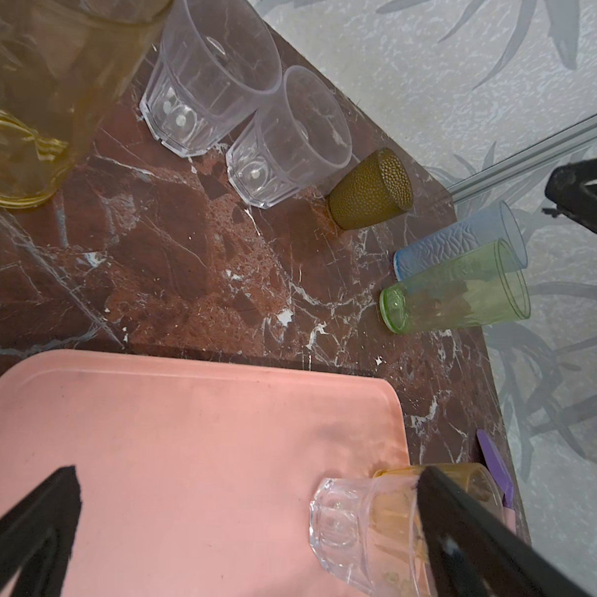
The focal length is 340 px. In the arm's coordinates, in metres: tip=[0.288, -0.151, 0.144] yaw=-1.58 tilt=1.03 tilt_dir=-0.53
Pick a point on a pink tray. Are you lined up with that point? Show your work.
Pink tray: pixel (205, 448)
Going straight down, the gripper lands at: (97, 467)
Gap right in the image ≈ 0.070 m
Gap up in the image ≈ 0.007 m
Image right, in the arm's axes = (cos(yaw), sin(yaw)) = (cos(-1.58), sin(-1.58)) = (-0.009, -1.000)
Image up, in the arm's axes = (-sin(yaw), cos(yaw)) = (1.000, -0.009)
Move = gap right · image right + gap up · image up = 0.070 · (-0.009, -1.000) + 0.007 · (1.000, -0.009) = (0.006, -0.070) m
Target = tip + move = (0.288, -0.151) + (0.006, -0.070) = (0.294, -0.221) m
Distance to move = √(0.006² + (-0.070)²) = 0.070 m
Lined up (within 0.02 m)? 0.070 ≥ 0.02, so no
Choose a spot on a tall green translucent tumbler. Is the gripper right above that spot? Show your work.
Tall green translucent tumbler: pixel (470, 291)
Going straight down, the gripper lands at: (97, 467)
Gap right in the image ≈ 0.324 m
Gap up in the image ≈ 0.147 m
Image right, in the arm's axes = (cos(yaw), sin(yaw)) = (cos(-1.58), sin(-1.58)) = (-0.009, -1.000)
Image up, in the arm's axes = (-sin(yaw), cos(yaw)) = (1.000, -0.009)
Move = gap right · image right + gap up · image up = 0.324 · (-0.009, -1.000) + 0.147 · (1.000, -0.009) = (0.144, -0.325) m
Target = tip + move = (0.288, -0.151) + (0.144, -0.325) = (0.432, -0.476) m
Distance to move = √(0.144² + (-0.325)²) = 0.355 m
Lined up (within 0.02 m)? 0.355 ≥ 0.02, so no
